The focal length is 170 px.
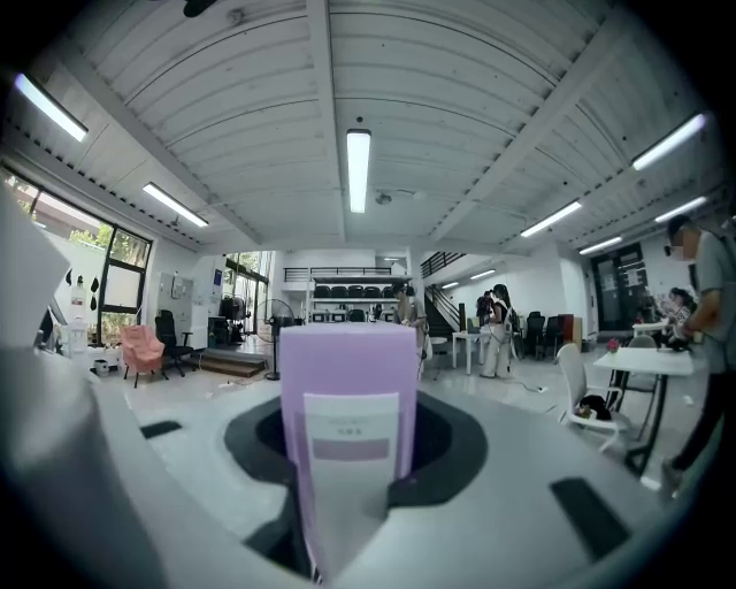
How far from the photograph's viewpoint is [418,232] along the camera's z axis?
3.473 metres

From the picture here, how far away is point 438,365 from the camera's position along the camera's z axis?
11.081 ft

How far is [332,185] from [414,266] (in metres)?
2.294

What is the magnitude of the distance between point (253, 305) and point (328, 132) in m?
5.933

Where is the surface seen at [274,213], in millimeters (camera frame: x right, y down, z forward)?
(-1453, -1405, 2698)

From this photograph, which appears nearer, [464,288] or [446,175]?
[446,175]

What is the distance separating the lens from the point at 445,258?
18.359ft

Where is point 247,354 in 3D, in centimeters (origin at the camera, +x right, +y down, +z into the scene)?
(-227.6, 126.2, 314.2)

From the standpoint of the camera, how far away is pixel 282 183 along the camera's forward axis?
202.1 centimetres

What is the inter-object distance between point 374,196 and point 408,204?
0.593 metres

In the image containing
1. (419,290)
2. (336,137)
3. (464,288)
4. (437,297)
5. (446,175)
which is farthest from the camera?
(437,297)

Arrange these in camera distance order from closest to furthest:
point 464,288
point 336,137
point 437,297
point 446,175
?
point 336,137, point 446,175, point 464,288, point 437,297

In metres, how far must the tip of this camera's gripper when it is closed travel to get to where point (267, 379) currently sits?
3.308

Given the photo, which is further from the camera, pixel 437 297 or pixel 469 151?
pixel 437 297

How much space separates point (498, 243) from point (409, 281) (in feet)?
8.902

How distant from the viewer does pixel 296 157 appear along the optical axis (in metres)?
1.609

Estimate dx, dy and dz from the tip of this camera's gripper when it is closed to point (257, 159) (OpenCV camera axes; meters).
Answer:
(-1.162, -1.619, 1.438)

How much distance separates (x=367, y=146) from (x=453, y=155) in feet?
3.726

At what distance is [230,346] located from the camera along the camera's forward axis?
3740 millimetres

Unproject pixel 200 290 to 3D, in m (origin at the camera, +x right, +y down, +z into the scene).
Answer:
(-3.930, -0.088, 3.468)

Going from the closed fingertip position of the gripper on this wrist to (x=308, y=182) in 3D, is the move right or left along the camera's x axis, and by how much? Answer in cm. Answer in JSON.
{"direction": "left", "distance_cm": 65.0}

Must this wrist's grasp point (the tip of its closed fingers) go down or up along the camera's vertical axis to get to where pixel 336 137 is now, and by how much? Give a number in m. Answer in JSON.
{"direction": "up", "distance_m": 1.502}

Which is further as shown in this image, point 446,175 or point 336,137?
point 446,175

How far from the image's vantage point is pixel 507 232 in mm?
3006

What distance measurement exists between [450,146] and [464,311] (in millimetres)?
4850

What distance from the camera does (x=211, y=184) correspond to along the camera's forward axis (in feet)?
5.750

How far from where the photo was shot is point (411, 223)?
3140mm
